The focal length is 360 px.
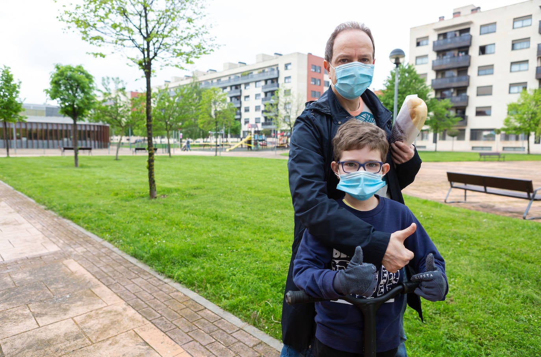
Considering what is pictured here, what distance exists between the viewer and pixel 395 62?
1269 centimetres

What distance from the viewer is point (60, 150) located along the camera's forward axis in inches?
1678

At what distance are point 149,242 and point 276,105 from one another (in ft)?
144

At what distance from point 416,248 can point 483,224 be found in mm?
6489

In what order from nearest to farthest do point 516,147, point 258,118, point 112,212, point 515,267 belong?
point 515,267
point 112,212
point 516,147
point 258,118

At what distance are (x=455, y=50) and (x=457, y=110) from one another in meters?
8.63

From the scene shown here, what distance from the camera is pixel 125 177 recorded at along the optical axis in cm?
1426

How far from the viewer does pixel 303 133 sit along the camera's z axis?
1631 mm

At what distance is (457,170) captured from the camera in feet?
60.6

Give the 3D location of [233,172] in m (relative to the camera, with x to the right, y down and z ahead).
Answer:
(-1.65, -0.26, 15.93)

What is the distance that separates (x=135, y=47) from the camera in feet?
30.3

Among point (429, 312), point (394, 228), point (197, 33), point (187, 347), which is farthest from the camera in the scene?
point (197, 33)

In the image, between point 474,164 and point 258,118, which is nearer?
point 474,164

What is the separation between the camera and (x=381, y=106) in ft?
6.25

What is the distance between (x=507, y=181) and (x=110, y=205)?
9.38m

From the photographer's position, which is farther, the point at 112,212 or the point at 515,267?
the point at 112,212

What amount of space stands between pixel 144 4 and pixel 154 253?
6.52m

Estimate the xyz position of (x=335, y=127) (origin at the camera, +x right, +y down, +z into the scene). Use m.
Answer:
(0.31, -0.24, 1.69)

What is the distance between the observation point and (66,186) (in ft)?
38.0

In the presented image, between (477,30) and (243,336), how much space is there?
57.9 meters

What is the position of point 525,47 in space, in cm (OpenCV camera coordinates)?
(3211, -1651, 4478)

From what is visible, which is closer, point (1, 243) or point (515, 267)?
point (515, 267)

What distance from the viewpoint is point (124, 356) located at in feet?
9.39
